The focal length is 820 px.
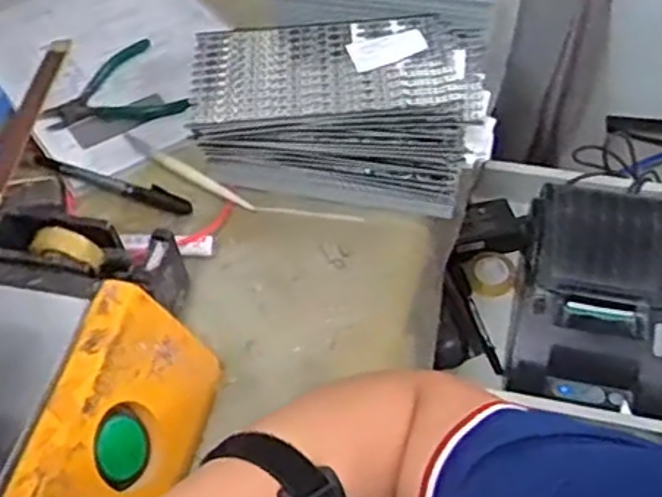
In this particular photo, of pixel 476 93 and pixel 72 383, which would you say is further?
pixel 476 93

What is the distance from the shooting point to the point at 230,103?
610 mm

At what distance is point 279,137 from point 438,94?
0.400ft

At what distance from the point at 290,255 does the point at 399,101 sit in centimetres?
13.8

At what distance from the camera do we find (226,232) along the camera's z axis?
2.032 ft

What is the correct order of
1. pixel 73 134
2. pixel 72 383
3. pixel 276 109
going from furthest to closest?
1. pixel 73 134
2. pixel 276 109
3. pixel 72 383

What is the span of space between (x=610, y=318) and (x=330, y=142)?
0.963ft

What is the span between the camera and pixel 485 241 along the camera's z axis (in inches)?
33.10

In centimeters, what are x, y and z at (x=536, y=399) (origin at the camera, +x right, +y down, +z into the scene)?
(17.5, 12.8, 69.6)

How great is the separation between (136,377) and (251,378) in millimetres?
82

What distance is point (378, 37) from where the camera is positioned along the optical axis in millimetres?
645

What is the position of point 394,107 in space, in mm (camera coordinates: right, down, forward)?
(46, -102, 592)

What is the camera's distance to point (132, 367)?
474 mm

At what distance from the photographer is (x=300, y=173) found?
2.053ft

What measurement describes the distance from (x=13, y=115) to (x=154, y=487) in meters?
0.394

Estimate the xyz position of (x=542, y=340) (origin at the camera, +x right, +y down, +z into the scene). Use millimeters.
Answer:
(182, 79, 704)

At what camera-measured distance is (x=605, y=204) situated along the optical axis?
0.739 meters

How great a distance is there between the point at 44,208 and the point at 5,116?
0.122 m

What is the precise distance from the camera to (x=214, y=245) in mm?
600

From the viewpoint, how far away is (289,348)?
0.551 meters

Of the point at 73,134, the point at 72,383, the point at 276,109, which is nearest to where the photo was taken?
the point at 72,383

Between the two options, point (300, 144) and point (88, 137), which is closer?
point (300, 144)

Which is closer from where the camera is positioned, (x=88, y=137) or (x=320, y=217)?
(x=320, y=217)
